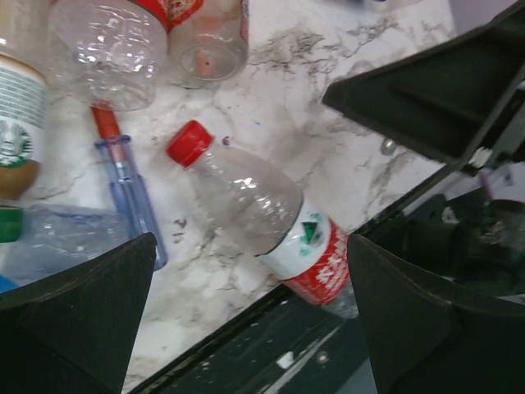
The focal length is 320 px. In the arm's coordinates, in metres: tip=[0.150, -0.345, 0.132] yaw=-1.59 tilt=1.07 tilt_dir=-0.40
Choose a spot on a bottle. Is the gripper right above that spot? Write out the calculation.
Bottle: at (248, 196)
Going straight down, the gripper lands at: (170, 235)
Gap right in the image: about 0.046 m
Gap up in the image: about 0.030 m
Image right, in the arm's axes = (cos(yaw), sin(yaw)) = (cos(-1.59), sin(-1.59)) = (-0.019, -1.000)
Image up, in the arm's axes = (-sin(yaw), cos(yaw)) = (1.000, -0.019)
Move = gap right * image right + gap up * image up = 0.046 * (-0.019, -1.000) + 0.030 * (1.000, -0.019) = (0.029, -0.047) m
New position = tip + move = (0.150, -0.345) + (0.029, -0.047) = (0.179, -0.392) m
Distance to move = sqrt(0.029^2 + (-0.047)^2) = 0.055 m
Lined up (within 0.02 m)? 0.055 >= 0.02, so no
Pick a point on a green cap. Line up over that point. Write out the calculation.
Green cap: at (11, 217)
Going straight down, the gripper lands at: (170, 235)
Gap right in the image: about -0.095 m
Gap up in the image: about 0.012 m
Image right, in the arm's axes = (cos(yaw), sin(yaw)) = (cos(-1.59), sin(-1.59)) = (-0.019, -1.000)
Image up, in the arm's axes = (-sin(yaw), cos(yaw)) = (1.000, -0.019)
Move = gap right * image right + gap up * image up = -0.095 * (-0.019, -1.000) + 0.012 * (1.000, -0.019) = (0.014, 0.095) m
New position = tip + move = (0.150, -0.345) + (0.014, 0.095) = (0.164, -0.250) m
Distance to move = sqrt(0.014^2 + 0.095^2) = 0.096 m
Already lined up (within 0.02 m)? 0.096 >= 0.02, so no
